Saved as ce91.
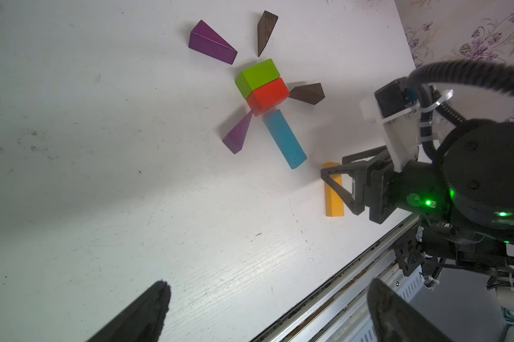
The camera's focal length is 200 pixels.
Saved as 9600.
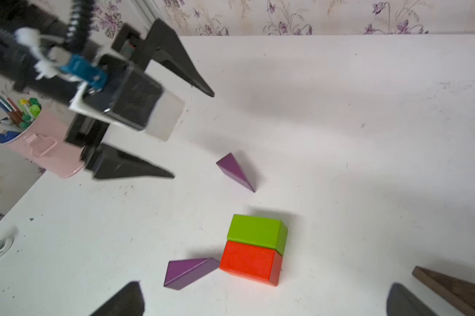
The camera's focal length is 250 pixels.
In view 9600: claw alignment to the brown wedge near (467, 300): Right by 15.6 cm, down by 8.4 cm
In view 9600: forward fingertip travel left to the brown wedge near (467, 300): 5.9 cm
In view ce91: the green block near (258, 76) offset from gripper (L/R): Left by 1.5 cm
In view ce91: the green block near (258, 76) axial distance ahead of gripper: 26.7 cm
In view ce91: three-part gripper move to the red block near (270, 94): Right by 0.1 cm, up by 5.4 cm, forward by 25.9 cm
